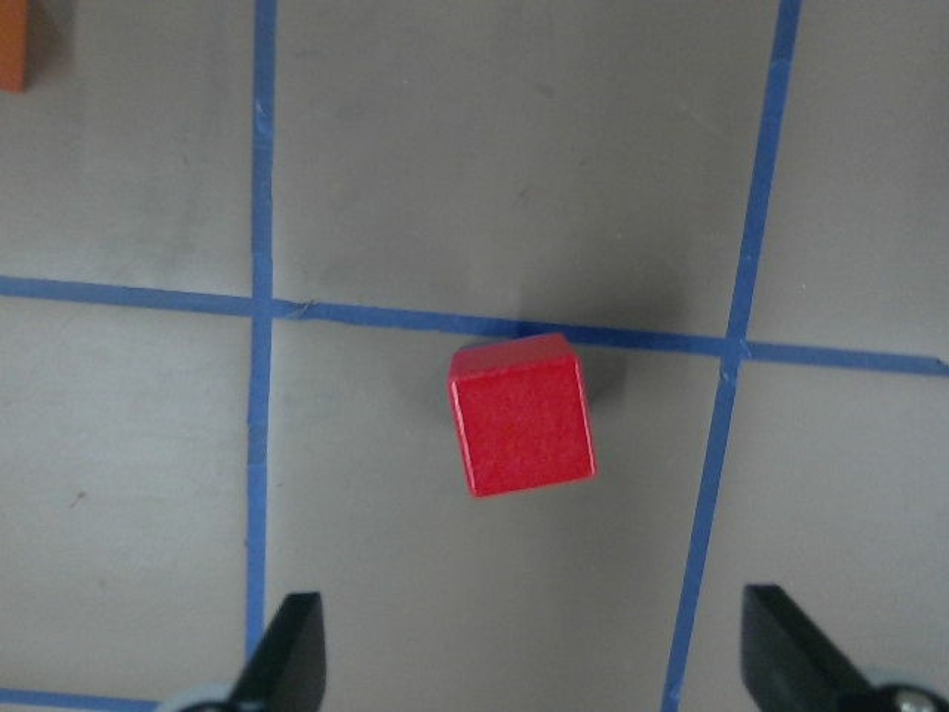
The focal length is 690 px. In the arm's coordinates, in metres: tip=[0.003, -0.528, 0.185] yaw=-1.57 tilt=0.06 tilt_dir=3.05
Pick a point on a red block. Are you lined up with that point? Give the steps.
Red block: at (515, 392)
Where the gripper would land: (511, 464)
Offset right in the picture ≈ 0.002 m
Offset up in the picture ≈ 0.029 m
Picture right, in the arm's axes = (cos(yaw), sin(yaw)) = (cos(-1.57), sin(-1.57)) = (0.001, -1.000)
Picture up, in the arm's axes = (-sin(yaw), cos(yaw)) = (1.000, 0.001)
Move = offset right × picture right + offset up × picture up = 0.002 × (0.001, -1.000) + 0.029 × (1.000, 0.001) = (0.029, -0.002) m
Target = tip + move = (0.003, -0.528) + (0.029, -0.002) = (0.032, -0.530) m
Length of the move = √(0.029² + (-0.002)²) = 0.029 m
Lined up (within 0.02 m)? 0.029 ≥ 0.02, so no
